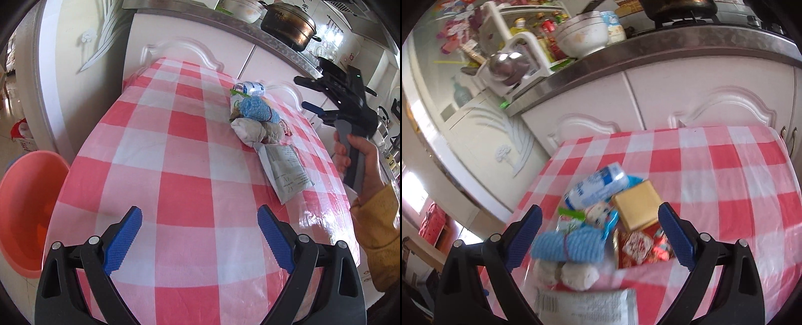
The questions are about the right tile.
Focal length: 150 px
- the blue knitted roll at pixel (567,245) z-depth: 6.2 in
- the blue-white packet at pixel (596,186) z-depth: 8.1 in
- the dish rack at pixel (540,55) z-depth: 11.1 in
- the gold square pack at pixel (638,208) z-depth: 7.4 in
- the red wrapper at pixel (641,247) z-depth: 6.0 in
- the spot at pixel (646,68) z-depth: 9.5 in
